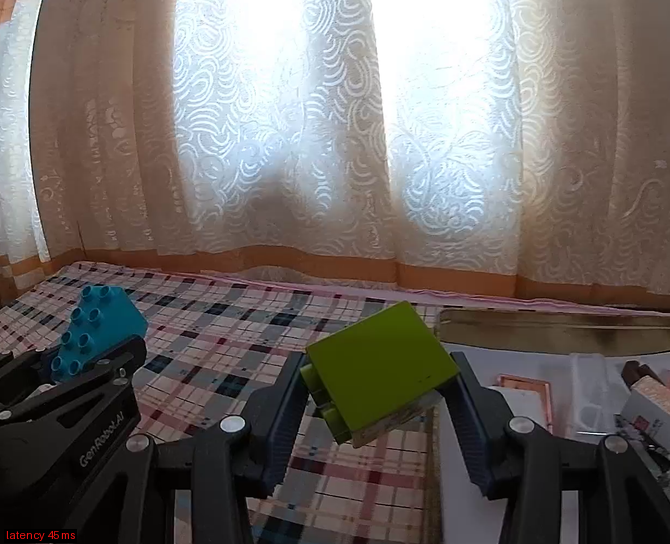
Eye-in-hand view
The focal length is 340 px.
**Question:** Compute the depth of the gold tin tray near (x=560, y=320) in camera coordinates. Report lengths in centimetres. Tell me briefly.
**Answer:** Close to 23.1 centimeters.

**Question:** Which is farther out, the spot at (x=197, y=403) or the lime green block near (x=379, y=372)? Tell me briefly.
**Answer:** My answer is the spot at (x=197, y=403).

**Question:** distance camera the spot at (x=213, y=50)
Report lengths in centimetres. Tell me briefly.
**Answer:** 32.4 centimeters or so.

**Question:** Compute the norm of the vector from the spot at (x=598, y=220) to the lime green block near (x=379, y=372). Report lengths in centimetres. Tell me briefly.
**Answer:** I get 35.3 centimeters.

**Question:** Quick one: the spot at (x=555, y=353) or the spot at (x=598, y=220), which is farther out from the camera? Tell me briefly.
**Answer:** The spot at (x=598, y=220) is the more distant one.

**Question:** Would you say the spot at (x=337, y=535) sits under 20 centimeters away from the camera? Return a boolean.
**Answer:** true

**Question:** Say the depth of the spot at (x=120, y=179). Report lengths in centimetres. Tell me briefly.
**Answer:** Depth: 43.6 centimeters.

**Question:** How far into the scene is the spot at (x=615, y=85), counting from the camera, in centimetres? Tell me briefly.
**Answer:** 21.6 centimeters or so.

